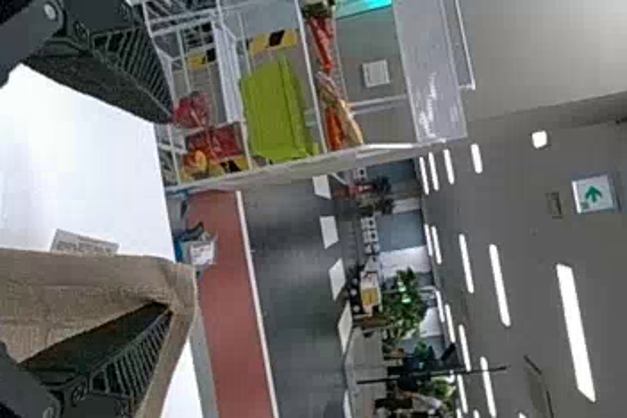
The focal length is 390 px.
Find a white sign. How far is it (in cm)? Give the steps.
Pixel: (593, 190)
Edge pixels: (576, 198), (613, 191)
Size in the image = √((613 - 576)² + (198 - 191)²) = 38 px
Actual size ≈ 24.4 cm
Depth = focal length · actual size / size in the image = 390 · 24.4 / 38 = 250.4 cm
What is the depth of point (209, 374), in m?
2.105
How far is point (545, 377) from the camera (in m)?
4.660
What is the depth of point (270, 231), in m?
3.742
